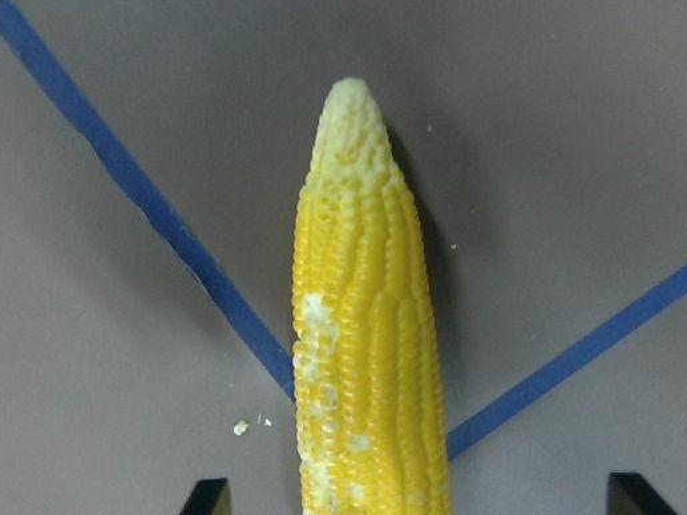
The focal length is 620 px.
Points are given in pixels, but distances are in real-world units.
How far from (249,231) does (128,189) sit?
0.045m

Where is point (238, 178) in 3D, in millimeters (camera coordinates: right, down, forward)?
(-38, -29, 225)

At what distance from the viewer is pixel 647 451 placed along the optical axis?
0.246m

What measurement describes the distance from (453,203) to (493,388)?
75mm

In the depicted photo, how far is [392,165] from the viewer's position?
0.198 metres

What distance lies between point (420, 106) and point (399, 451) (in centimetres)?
12.1

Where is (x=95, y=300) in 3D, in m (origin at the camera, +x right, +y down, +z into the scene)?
(-0.091, 0.016, 0.229)

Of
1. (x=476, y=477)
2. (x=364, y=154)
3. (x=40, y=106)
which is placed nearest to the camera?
(x=364, y=154)

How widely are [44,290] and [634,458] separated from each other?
0.784 feet

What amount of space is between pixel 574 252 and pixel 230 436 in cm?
15.0

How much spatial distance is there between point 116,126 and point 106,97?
1.0cm

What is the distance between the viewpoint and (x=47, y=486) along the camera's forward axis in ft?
0.784

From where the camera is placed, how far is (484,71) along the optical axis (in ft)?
0.730

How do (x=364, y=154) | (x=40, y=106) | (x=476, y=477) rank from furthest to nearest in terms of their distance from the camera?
(x=476, y=477) → (x=40, y=106) → (x=364, y=154)

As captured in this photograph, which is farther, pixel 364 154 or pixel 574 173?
pixel 574 173

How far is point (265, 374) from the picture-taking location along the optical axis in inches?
9.29

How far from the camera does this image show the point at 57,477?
23.9 cm

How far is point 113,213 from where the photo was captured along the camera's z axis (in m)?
0.225

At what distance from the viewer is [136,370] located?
0.767 ft

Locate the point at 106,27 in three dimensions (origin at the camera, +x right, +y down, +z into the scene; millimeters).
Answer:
(-81, -79, 216)

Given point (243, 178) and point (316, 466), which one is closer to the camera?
point (316, 466)

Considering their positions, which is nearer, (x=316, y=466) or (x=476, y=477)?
(x=316, y=466)

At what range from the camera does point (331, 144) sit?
0.198 metres
